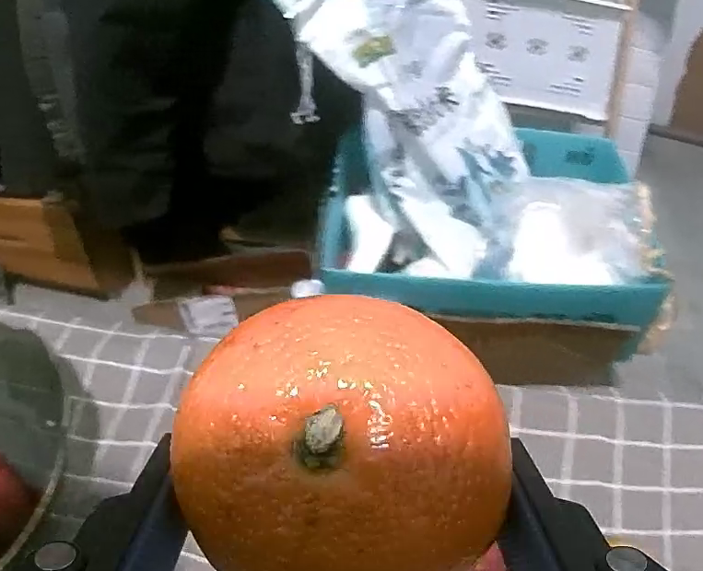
(1) is the surface at (49, 7) behind the surface at (649, 62) depth-wise
Return a boolean.
Solution: False
(2) Distance between the surface at (333, 145) and the surface at (49, 256) please
Tell me briefly.
Solution: From the surface at (333, 145) to the surface at (49, 256) it is 23.7 inches.
(3) Depth of the surface at (49, 256) from the viewer? Tell me briefly.
Solution: The distance between the lens and the surface at (49, 256) is 36.7 inches.
(4) Could you estimate how far the surface at (333, 145) is from the camera? Tell me briefly.
Solution: The estimated depth of the surface at (333, 145) from the camera is 26.2 inches.
(5) Compared with the surface at (497, 273), is the surface at (578, 567) farther from the camera? Return a boolean.
Solution: False
(6) Give me the depth of the surface at (509, 66). Tell me briefly.
Solution: The z-distance from the camera to the surface at (509, 66) is 26.9 inches.
(7) The surface at (49, 7) from the surface at (578, 567), distance? Tell me briefly.
Solution: Going straight from the surface at (49, 7) to the surface at (578, 567) covers 26.6 inches.
(8) Using depth, how far is the surface at (497, 273) from the surface at (649, 62)? Tell me briefly.
Solution: Taking depth into account, the surface at (497, 273) and the surface at (649, 62) are 27.9 inches apart.
